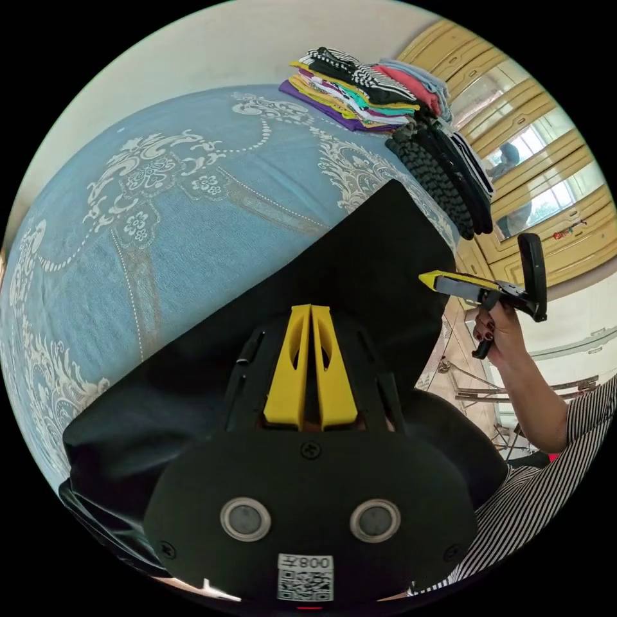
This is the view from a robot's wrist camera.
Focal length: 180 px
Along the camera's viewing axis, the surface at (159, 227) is 7.4 inches out.
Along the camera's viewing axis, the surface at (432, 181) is 16.6 inches out.
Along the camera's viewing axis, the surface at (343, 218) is 11.1 inches out.
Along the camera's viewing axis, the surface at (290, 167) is 10.8 inches out.
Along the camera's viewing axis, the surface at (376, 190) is 13.4 inches out.
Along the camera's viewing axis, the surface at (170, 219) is 7.8 inches out.
